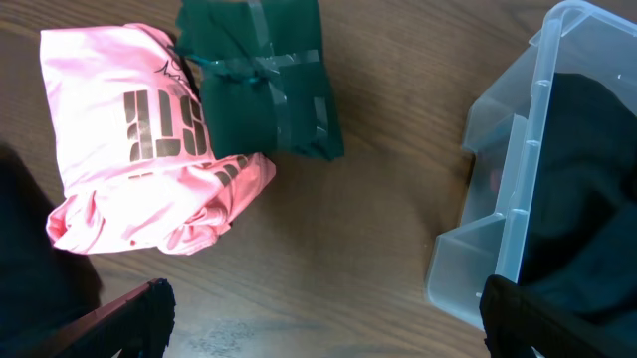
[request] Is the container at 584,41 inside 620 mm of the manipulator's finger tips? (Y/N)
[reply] Y.
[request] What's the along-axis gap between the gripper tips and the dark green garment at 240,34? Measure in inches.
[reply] About 10.1 in.
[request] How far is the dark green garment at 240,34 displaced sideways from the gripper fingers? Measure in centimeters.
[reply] Left 7.5 cm.
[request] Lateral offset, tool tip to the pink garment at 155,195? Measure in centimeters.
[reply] Left 13.4 cm.
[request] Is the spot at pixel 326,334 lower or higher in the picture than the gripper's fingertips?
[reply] Lower.
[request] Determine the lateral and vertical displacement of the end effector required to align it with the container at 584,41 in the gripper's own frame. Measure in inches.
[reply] Right 8.7 in, up 2.3 in.
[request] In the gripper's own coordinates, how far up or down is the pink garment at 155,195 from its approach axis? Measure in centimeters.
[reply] Down 5.4 cm.
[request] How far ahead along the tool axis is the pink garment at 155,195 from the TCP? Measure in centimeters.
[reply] About 15.8 cm.
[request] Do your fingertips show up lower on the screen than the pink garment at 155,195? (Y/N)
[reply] Y.
